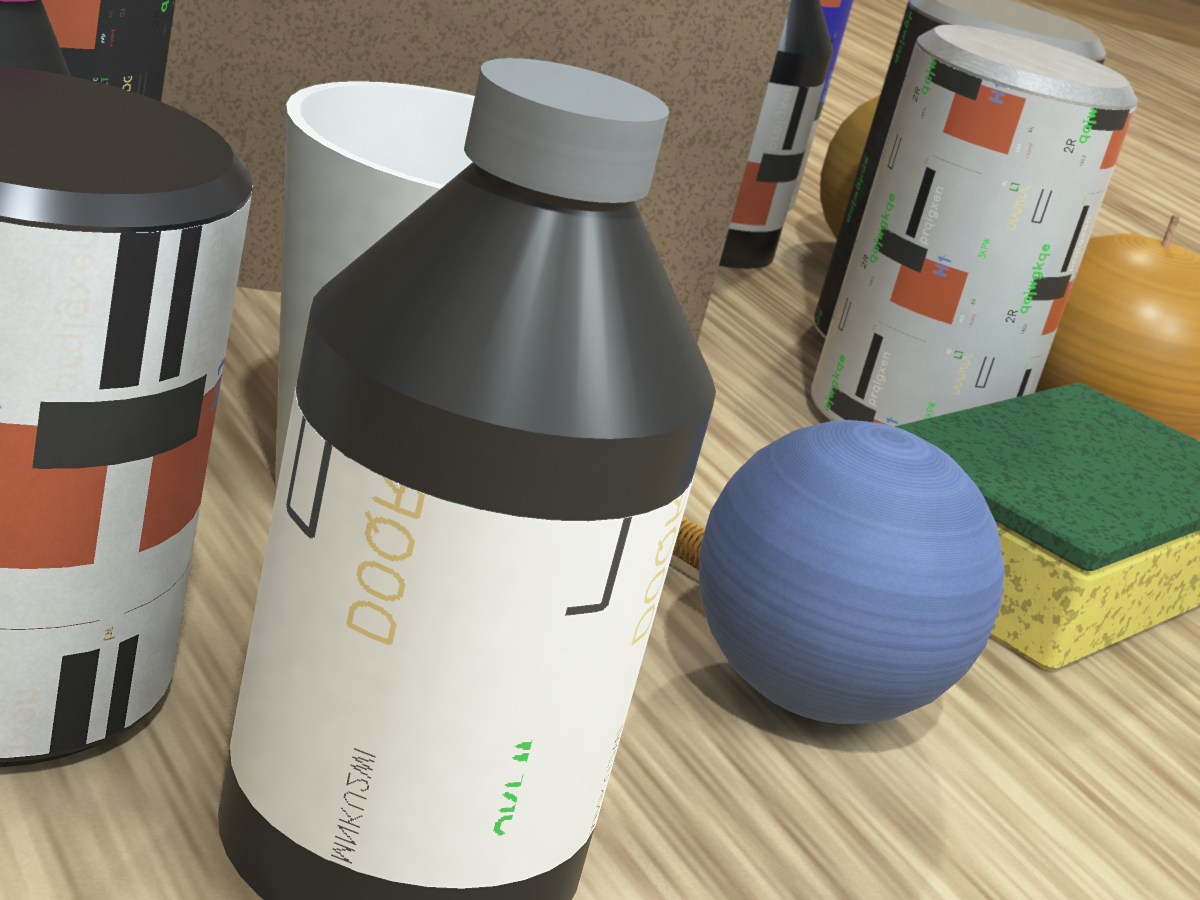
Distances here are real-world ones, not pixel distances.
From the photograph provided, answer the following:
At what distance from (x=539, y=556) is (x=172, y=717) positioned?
0.368ft

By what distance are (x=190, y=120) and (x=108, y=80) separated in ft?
0.356

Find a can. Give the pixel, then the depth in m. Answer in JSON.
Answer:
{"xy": [971, 227], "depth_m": 0.542}

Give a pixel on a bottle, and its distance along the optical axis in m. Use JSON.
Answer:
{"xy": [472, 520], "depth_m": 0.288}

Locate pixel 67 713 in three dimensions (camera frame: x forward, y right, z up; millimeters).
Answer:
(340, -95, -47)

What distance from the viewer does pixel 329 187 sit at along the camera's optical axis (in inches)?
16.22

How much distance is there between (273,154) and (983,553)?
10.44 inches

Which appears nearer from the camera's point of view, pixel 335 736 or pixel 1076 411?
pixel 335 736

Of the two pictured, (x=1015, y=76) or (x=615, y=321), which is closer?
(x=615, y=321)

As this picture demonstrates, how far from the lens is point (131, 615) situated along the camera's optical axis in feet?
1.119

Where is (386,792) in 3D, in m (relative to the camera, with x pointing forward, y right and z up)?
(0.309, -0.035, -0.056)

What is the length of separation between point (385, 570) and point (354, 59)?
0.970 feet

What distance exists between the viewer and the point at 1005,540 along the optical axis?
0.474 metres

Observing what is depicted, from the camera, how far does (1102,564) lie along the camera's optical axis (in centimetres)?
46.2

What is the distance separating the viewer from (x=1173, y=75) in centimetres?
136.7

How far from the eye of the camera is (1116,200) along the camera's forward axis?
963 millimetres

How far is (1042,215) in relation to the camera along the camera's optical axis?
0.540 metres

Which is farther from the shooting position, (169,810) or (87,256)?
(169,810)

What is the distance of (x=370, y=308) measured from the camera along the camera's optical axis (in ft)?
0.961
